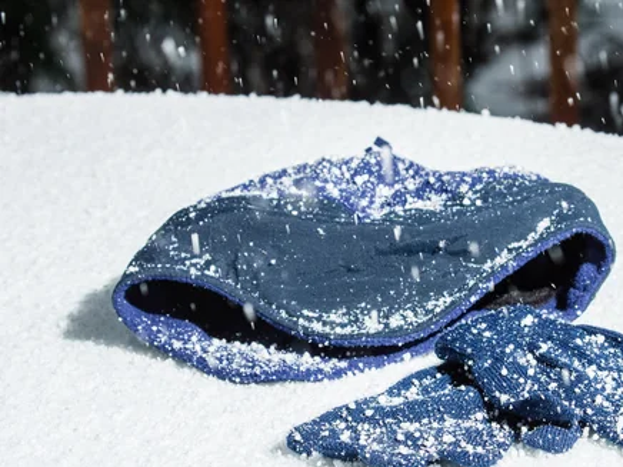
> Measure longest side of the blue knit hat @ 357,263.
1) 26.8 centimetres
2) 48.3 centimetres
1) 26.8 centimetres
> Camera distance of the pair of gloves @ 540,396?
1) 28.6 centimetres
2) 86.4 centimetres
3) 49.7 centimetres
2) 86.4 centimetres
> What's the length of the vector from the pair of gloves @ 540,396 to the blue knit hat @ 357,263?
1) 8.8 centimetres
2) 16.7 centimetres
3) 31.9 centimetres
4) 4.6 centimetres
2) 16.7 centimetres
